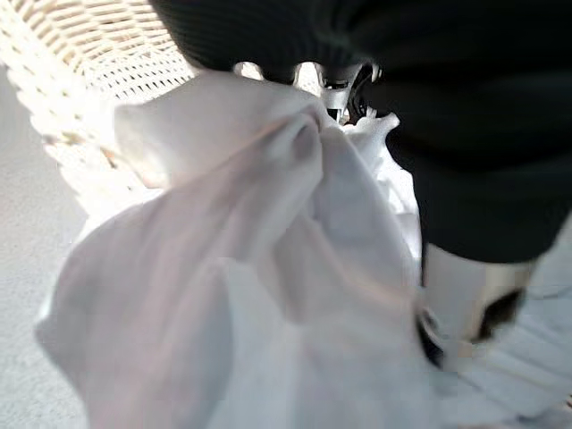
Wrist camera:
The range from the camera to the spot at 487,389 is 9.3 cm.
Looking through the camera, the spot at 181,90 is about 9.1 cm away.
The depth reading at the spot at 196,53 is 7.8 cm.
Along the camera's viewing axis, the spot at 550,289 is 8.3 cm out.
